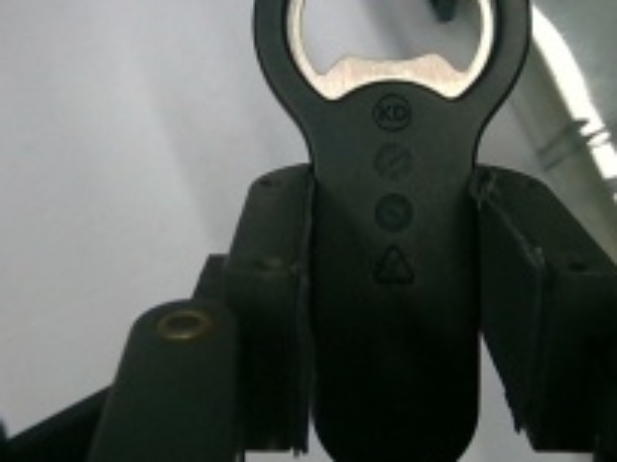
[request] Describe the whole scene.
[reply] A dark gripper holds a black bottle opener with a silvery metal edge around its opening. The background is mostly a plain pale grey surface, with a shiny, blurry area at the upper right.
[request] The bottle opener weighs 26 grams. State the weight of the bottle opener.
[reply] 26 grams
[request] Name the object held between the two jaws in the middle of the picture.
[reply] A bottle opener
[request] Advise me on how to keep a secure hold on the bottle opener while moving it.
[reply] Grip it firmly by the flat sides of its handle and keep it from twisting as you move.
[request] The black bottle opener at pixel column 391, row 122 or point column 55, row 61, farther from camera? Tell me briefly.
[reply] Point column 55, row 61 is the more distant one.
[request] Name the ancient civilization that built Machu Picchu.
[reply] Machu Picchu was built by the Inca civilization.
